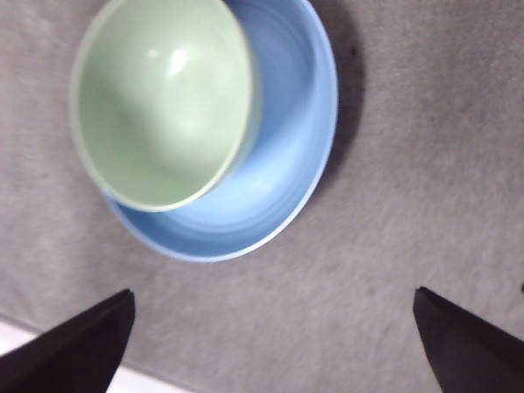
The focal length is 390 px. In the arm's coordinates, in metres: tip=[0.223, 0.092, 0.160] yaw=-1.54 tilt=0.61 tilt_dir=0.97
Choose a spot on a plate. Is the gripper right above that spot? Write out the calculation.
Plate: at (292, 112)
Spot straight below the gripper: (380, 251)
Offset right in the image ≈ -0.056 m
Offset up in the image ≈ 0.088 m
Image right, in the arm's axes = (cos(yaw), sin(yaw)) = (cos(-1.54), sin(-1.54)) = (0.031, -1.000)
Image up, in the arm's axes = (-sin(yaw), cos(yaw)) = (1.000, 0.031)
Move = offset right · image right + offset up · image up = -0.056 · (0.031, -1.000) + 0.088 · (1.000, 0.031) = (0.086, 0.059) m
Target = tip + move = (0.223, 0.092) + (0.086, 0.059) = (0.309, 0.151) m
Length of the move = √(0.086² + 0.059²) = 0.104 m
Lined up (within 0.02 m)? 0.104 ≥ 0.02, so no
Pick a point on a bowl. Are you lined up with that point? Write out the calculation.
Bowl: at (162, 100)
Spot straight below the gripper: (380, 251)
Offset right in the image ≈ -0.163 m
Offset up in the image ≈ 0.105 m
Image right, in the arm's axes = (cos(yaw), sin(yaw)) = (cos(-1.54), sin(-1.54)) = (0.031, -1.000)
Image up, in the arm's axes = (-sin(yaw), cos(yaw)) = (1.000, 0.031)
Move = offset right · image right + offset up · image up = -0.163 · (0.031, -1.000) + 0.105 · (1.000, 0.031) = (0.100, 0.166) m
Target = tip + move = (0.223, 0.092) + (0.100, 0.166) = (0.323, 0.258) m
Length of the move = √(0.100² + 0.166²) = 0.194 m
Lined up (within 0.02 m)? 0.194 ≥ 0.02, so no
